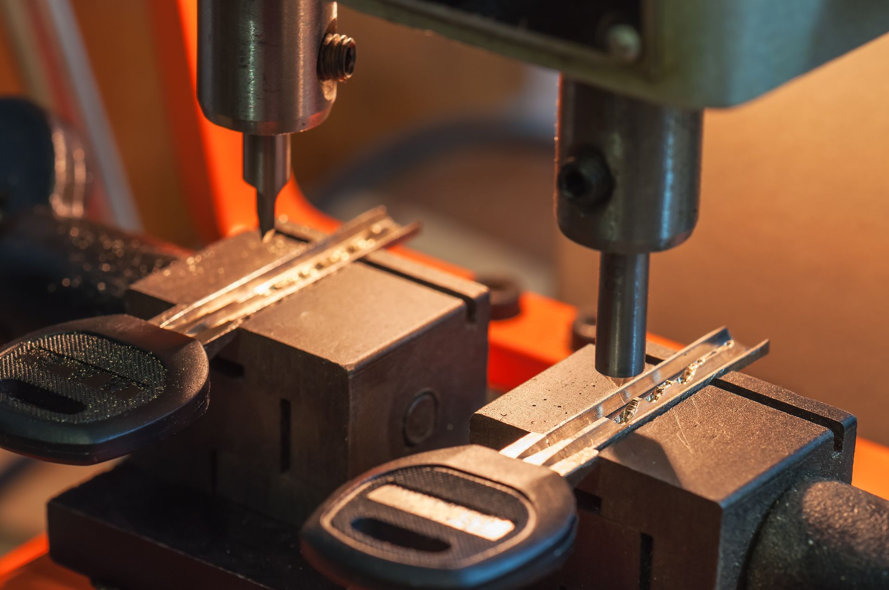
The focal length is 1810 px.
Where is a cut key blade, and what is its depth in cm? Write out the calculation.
Position in the image: (636, 402)
Endpoints: (527, 461), (767, 341)
Span in pixels = sqrt((767 - 527)**2 + (461 - 341)**2) = 268 px
Real span ~ 3.5 cm
Depth = focal length * real span / span in pixels = 1810 * 3.5 / 268 = 23.6 cm
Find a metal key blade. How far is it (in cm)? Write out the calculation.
Position in the image: (284, 276)
Endpoints: (156, 324), (415, 223)
Span in pixels = sqrt((415 - 156)**2 + (324 - 223)**2) = 278 px
Real span ~ 4.1 cm
Depth = focal length * real span / span in pixels = 1810 * 4.1 / 278 = 26.7 cm
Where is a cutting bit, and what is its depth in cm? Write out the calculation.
Position in the image: (266, 174)
Endpoints: (266, 135), (266, 240)
Span in pixels = 240 - 135 = 105 px
Real span ~ 1.5 cm
Depth = focal length * real span / span in pixels = 1810 * 1.5 / 105 = 25.9 cm
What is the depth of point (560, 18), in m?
0.190
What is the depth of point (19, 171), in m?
0.331
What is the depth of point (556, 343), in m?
0.333
